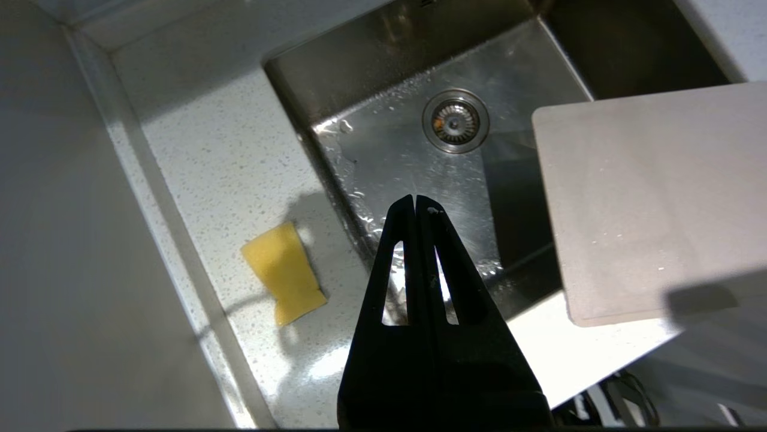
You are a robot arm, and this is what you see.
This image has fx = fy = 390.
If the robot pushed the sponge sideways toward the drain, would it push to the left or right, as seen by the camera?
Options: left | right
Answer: right
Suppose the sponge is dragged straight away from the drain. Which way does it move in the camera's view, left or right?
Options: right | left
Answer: left
